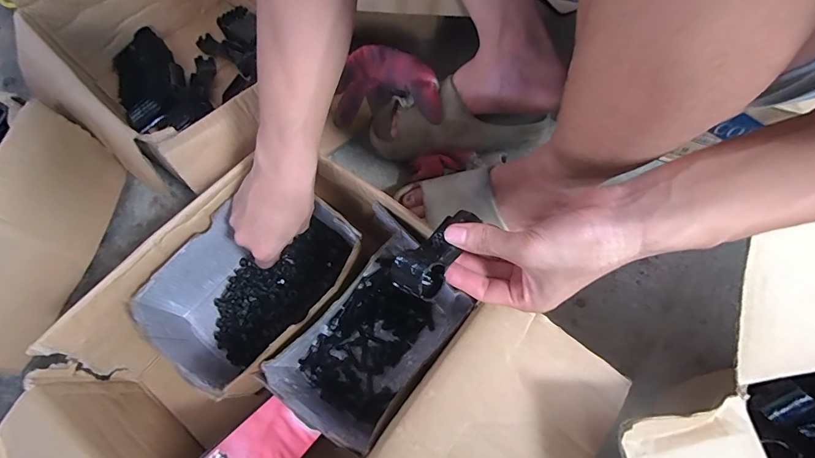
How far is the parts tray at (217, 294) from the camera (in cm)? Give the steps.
Endpoints: (319, 198), (178, 371)
Actual size ~ 24.9 cm
Size in pixels = sqrt((319 - 178)**2 + (371 - 198)**2) = 223 px
Focal length ~ 390 px
Depth = focal length * actual size / size in pixels = 390 * 24.9 / 223 = 43.5 cm
